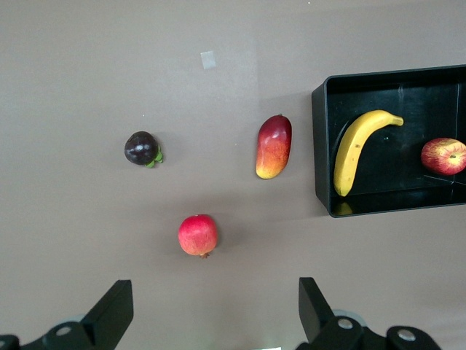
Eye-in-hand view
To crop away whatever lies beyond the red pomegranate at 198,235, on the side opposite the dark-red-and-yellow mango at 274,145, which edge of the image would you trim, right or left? Left.
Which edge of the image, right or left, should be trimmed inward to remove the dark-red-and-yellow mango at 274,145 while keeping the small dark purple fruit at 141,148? Right.
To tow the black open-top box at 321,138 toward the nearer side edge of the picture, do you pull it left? No.
